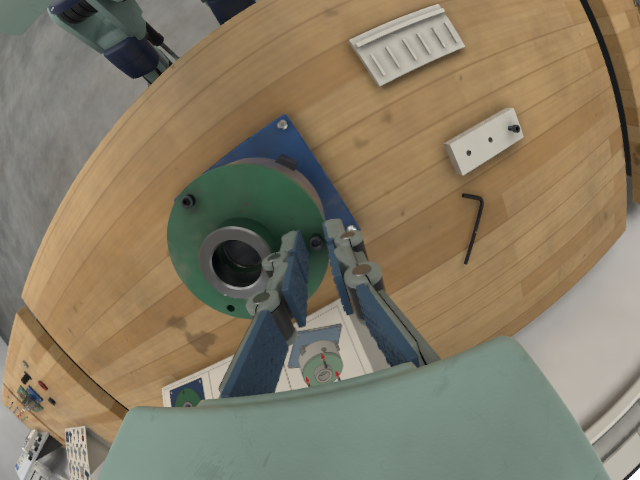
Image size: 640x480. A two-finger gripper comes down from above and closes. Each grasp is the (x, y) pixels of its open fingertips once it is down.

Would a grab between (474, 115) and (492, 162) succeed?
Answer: Yes

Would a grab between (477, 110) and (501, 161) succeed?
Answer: Yes

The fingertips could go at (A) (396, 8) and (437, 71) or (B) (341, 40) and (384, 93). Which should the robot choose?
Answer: A

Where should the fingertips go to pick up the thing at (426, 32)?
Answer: [[392, 10], [423, 78]]

